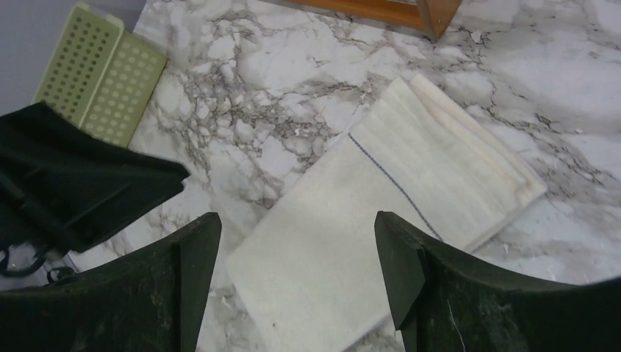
Q: how far do I still have to push forward to be even with the plain white textured towel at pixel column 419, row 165
Roughly is fine.
A: 0.11 m
Q: From the jaws, how far left or right is the plain white textured towel? Roughly is fine.
A: 0.11 m right
